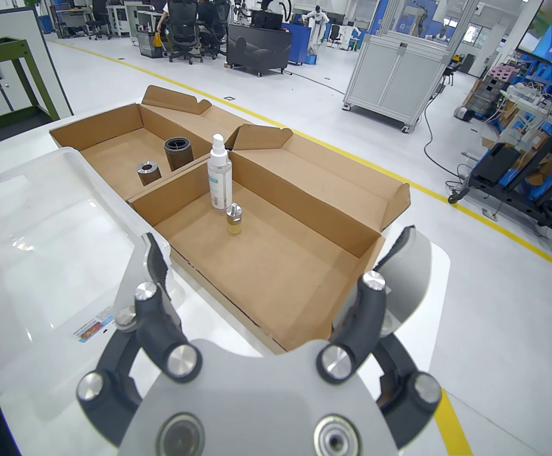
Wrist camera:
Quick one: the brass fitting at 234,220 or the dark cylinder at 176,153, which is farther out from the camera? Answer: The more distant is the dark cylinder.
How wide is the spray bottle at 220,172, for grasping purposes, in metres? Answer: Maybe 0.038 metres.
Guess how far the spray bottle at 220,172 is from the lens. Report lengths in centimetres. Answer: 33.3 centimetres or so.
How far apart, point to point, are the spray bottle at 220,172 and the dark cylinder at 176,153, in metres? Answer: About 0.130 metres, straight-line.
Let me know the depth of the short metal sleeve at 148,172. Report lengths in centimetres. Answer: The depth is 37.3 centimetres.
